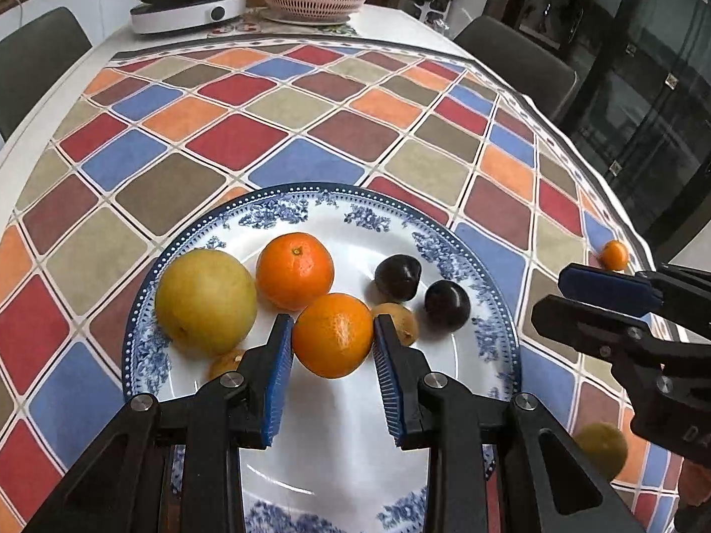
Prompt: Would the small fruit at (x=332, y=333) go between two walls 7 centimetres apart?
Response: yes

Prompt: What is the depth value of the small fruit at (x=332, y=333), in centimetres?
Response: 10.3

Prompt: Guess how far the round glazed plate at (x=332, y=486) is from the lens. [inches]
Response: 4.3

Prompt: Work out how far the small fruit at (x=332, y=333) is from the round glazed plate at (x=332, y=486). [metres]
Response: 0.082

